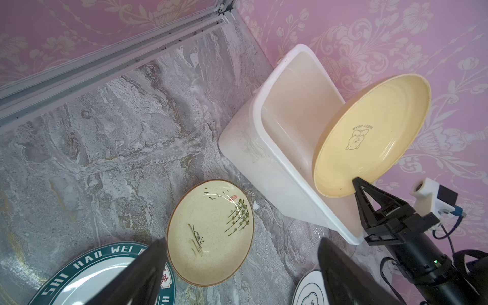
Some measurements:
the cream plate near column 371, row 130 left/right of gripper ... Right
